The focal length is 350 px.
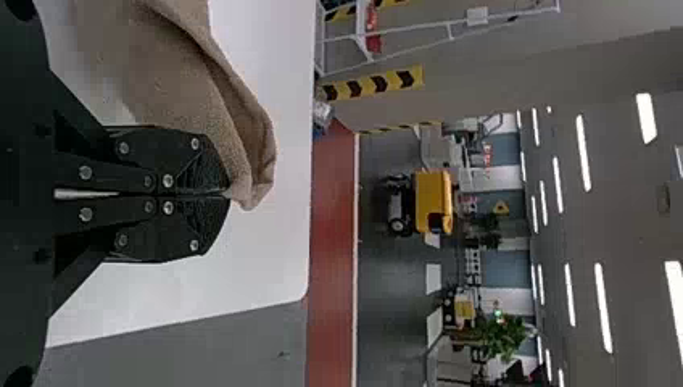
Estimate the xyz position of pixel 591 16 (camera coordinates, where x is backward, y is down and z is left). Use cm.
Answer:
(-195.7, -98.9, -138.5)

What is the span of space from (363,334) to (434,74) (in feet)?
7.81

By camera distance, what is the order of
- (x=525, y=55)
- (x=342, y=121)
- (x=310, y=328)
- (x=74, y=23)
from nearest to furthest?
(x=74, y=23)
(x=525, y=55)
(x=310, y=328)
(x=342, y=121)

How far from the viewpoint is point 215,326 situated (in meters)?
1.52

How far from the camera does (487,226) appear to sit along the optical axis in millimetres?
13621

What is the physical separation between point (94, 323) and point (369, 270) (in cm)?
337.6

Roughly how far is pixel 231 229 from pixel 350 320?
2734 mm

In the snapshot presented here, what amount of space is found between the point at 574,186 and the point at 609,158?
2.10 meters

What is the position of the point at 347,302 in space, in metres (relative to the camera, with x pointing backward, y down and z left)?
(-2.993, 0.944, -0.003)

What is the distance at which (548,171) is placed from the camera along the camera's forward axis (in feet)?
28.97

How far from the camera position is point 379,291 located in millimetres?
3853

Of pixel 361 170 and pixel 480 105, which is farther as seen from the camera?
pixel 361 170

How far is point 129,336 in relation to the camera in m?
1.16

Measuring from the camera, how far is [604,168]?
4.82 meters

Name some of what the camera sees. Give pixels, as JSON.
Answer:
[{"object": "towel", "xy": [200, 89]}]

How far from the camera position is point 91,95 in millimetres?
334

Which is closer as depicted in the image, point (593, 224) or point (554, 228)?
point (593, 224)

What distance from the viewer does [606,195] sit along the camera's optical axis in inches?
190.37
